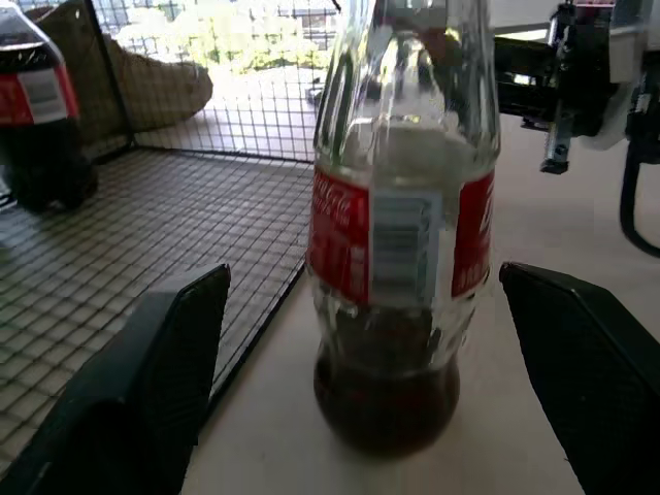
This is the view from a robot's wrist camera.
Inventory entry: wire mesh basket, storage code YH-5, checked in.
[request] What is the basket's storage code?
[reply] YH-5
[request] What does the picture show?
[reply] A partly filled bottle stands between black gripper fingers, with a black wire mesh basket holding another bottle on the left and a robotic-looking device at the upper right.
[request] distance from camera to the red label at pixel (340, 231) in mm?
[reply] Approx. 109 mm.
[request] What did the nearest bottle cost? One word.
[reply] Unknown
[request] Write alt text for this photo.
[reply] A clear bottle with a red label and some dark liquid stands on a pale surface between two black gripper fingers.
